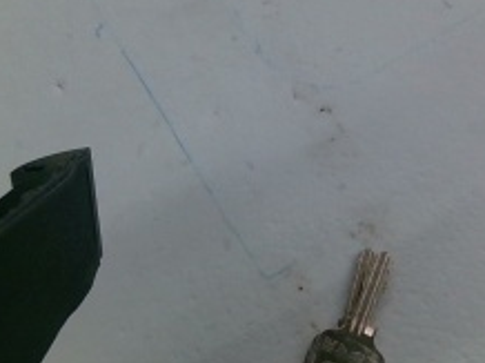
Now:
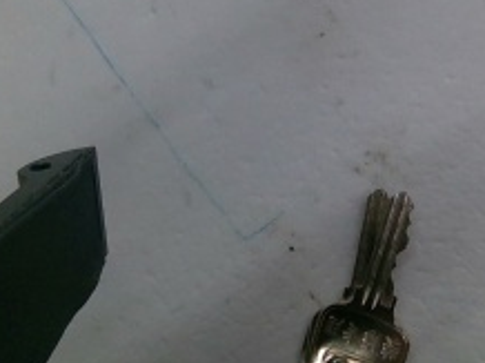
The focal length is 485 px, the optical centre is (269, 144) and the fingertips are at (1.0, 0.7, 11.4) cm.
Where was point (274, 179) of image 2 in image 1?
[292, 236]
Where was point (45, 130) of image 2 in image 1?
[129, 187]
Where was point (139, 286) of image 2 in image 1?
[183, 306]
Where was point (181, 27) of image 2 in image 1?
[234, 126]
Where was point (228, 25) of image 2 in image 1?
[267, 128]
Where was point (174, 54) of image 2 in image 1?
[228, 144]
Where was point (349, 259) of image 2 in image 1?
[343, 299]
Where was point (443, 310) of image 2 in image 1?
[413, 346]
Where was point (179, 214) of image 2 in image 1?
[219, 256]
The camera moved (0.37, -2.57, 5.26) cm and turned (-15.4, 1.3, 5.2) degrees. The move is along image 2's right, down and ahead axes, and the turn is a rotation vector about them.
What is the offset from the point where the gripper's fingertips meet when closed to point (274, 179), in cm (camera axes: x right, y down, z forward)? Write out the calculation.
Match in image 1: (292, 236)
Lens distortion: small
Corrected for the turn = (292, 236) rotated by (15.4, -1.3, -5.2) degrees = (283, 103)
Disparity in y = 103 - 179 = -76 px
Pixels from centre = 103 - 144 = -41 px
Depth = (focal length * move down - pixels from centre * move ahead) / disparity = (485 * (-2.57) - (-41) * 5.26) / (-76) = (-1246.45 - (-215.66)) / (-76) = -1030.79 / (-76) = 13.6 cm
Right of the camera = (x - centre x) * depth / focal length = (274 - 269) * 13.6 / 485 = 0.1 cm
Down from the camera = (y - centre y) * depth / focal length = (179 - 144) * 13.6 / 485 = 1.0 cm
From the fingertips = (right, down, depth) - fingertips = (0.1, 1.0, 13.6) - (1.0, 0.7, 11.4) = (-0.9, 0.3, 2.2) cm
If I closed now, would that point be between the fingertips? no
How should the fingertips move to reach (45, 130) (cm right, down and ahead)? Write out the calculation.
Match in image 1: (129, 187)
Lens distortion: small
Corrected for the turn = (129, 187) rotated by (15.4, -1.3, -5.2) degrees = (114, 69)
Disparity in x = 114 - 45 = 69 px
Pixels from centre = 114 - 269 = -155 px
Depth = (focal length * move right - pixels from centre * move ahead) / disparity = (485 * 0.37 - (-155) * 5.26) / 69 = (179.45 - (-815.3)) / 69 = 994.75 / 69 = 14.4 cm
Right of the camera = (x - centre x) * depth / focal length = (45 - 269) * 14.4 / 485 = -6.7 cm
Down from the camera = (y - centre y) * depth / focal length = (130 - 144) * 14.4 / 485 = -0.4 cm
From the fingertips = (right, down, depth) - fingertips = (-6.7, -0.4, 14.4) - (1.0, 0.7, 11.4) = (-7.7, -1.1, 3.0) cm
If I closed now, would that point be between the fingertips? no
